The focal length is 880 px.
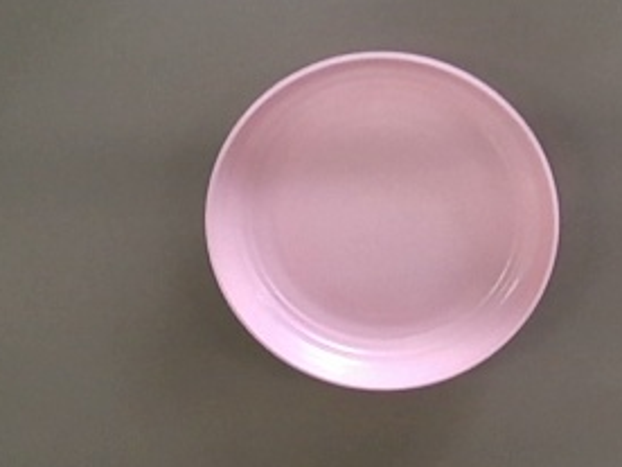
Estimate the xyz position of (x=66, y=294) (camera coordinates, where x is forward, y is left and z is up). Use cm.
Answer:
(55.1, 14.6, -3.6)

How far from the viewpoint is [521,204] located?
490mm

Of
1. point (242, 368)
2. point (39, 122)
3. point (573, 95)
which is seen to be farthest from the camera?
point (242, 368)

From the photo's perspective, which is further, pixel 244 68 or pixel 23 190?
pixel 23 190

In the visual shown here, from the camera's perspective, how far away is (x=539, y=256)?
0.489m

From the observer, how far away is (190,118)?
20.06 inches

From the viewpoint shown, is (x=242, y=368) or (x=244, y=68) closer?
(x=244, y=68)

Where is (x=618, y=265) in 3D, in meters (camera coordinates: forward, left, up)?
(0.509, -0.185, -0.019)

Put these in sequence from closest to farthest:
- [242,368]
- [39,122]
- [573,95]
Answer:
[573,95]
[39,122]
[242,368]

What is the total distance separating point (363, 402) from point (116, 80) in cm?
24.4

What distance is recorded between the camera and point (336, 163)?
506 millimetres

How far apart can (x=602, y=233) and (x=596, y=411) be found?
119mm

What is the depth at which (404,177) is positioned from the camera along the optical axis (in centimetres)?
50.4

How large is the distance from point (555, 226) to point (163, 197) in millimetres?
228

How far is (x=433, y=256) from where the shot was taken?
1.695 feet

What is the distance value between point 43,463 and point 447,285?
28.5 centimetres

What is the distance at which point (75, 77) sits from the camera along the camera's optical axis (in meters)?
0.509

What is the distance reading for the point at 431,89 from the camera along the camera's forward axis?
0.481m

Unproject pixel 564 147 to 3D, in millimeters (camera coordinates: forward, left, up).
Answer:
(491, -147, 50)

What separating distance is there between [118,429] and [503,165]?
0.295 metres

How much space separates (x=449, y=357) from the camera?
51.7 cm

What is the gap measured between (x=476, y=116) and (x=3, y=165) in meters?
0.274

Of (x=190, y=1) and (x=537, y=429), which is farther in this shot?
(x=537, y=429)
